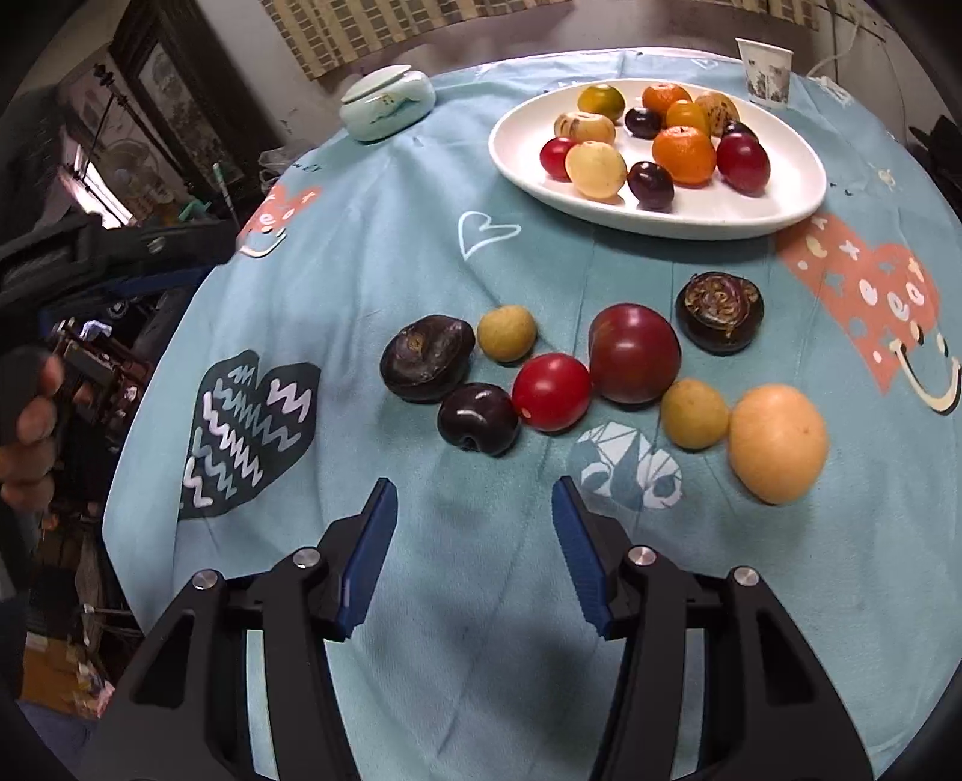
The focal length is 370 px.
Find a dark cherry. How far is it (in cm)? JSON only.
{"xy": [475, 416], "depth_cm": 14.4}
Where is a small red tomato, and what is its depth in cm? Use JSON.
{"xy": [552, 386], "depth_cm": 13.5}
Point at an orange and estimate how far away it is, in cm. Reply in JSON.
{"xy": [683, 150], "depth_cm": 16.5}
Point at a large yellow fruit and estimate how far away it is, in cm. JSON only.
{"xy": [776, 432], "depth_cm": 9.3}
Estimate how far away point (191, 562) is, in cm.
17.8
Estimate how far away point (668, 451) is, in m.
0.13
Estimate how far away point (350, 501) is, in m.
0.17
